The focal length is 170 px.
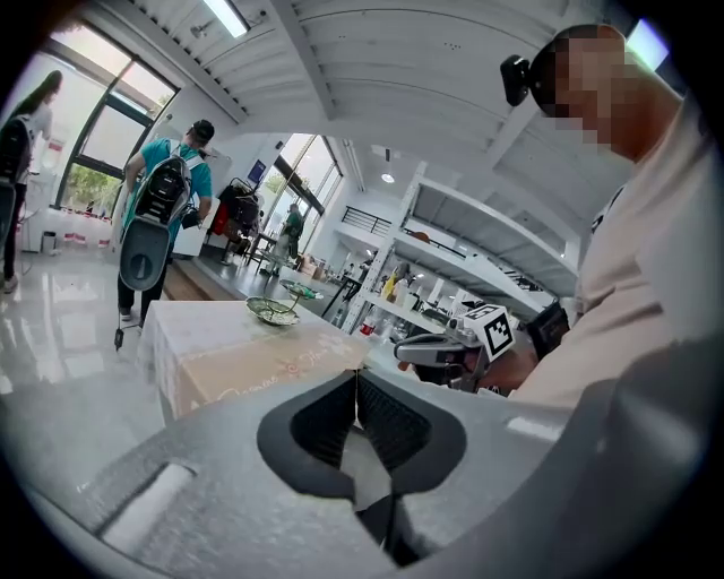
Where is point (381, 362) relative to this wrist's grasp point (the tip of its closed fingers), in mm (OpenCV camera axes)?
(146, 431, 927)

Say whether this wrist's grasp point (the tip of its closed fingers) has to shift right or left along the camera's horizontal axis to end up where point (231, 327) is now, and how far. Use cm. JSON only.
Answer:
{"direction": "left", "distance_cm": 43.8}

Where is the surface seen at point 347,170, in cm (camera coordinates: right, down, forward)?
(-38.7, -463.0, 600.4)

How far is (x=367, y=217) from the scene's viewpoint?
23.178 feet

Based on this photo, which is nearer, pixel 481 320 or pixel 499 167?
pixel 481 320

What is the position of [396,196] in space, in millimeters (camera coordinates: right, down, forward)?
(1651, -3872, 6696)

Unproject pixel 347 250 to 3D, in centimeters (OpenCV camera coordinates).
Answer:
(-43.4, -161.4, 743.7)

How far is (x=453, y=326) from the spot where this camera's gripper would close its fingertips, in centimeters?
24.0

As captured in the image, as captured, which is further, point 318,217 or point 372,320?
point 318,217

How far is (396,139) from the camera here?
1542mm

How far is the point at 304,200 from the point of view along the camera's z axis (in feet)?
17.122

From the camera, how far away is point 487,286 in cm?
109.4

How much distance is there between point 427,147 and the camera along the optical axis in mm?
1477

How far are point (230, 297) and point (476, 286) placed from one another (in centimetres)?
263.0

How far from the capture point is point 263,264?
3.908 m

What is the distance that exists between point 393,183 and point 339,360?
720.3cm

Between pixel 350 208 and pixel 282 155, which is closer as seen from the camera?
pixel 282 155

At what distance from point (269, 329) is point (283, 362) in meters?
0.198

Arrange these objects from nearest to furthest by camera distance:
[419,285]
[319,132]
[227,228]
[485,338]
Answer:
1. [485,338]
2. [319,132]
3. [227,228]
4. [419,285]

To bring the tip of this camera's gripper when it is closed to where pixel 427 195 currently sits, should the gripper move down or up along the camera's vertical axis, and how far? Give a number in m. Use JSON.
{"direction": "up", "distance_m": 0.736}

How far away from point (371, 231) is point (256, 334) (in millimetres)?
6990

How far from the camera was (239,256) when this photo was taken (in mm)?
3424

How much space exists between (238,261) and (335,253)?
4.518 meters

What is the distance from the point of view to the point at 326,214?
6.190 m

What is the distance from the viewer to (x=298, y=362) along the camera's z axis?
1.698ft

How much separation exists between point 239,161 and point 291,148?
1.853 m

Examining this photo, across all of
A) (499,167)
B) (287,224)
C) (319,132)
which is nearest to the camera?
(499,167)
